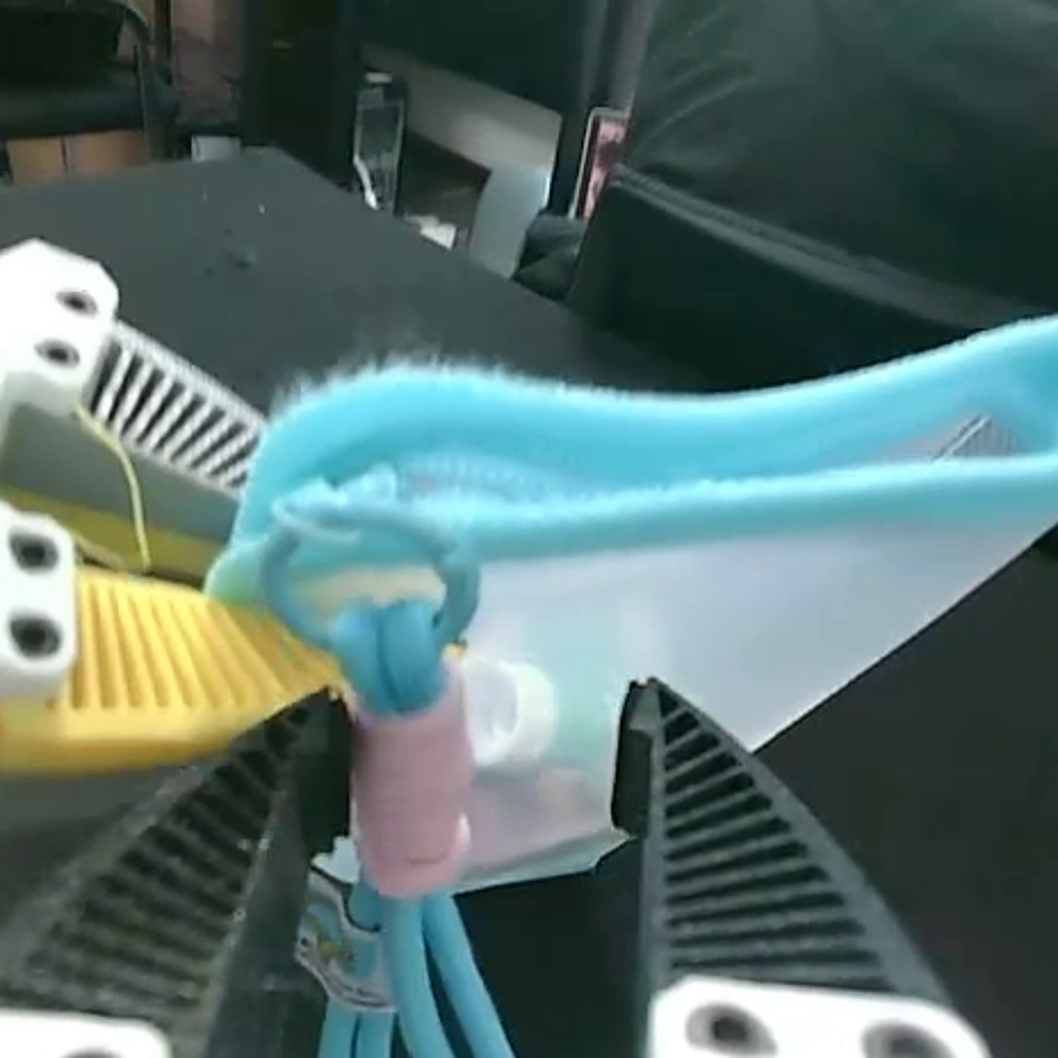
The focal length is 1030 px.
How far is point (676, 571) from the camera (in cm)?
15.5
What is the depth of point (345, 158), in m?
2.19
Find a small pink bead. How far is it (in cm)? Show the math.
Position in the image: (407, 790)
Endpoints: (352, 779), (473, 779)
Size in the image = 473 - 352 = 121 px
Actual size ~ 1.6 cm
Distance = focal length * actual size / size in the image = 1030 * 1.6 / 121 = 13.6 cm
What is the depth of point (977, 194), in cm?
51.5
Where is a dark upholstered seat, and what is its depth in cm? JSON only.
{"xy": [856, 158], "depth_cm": 53.7}
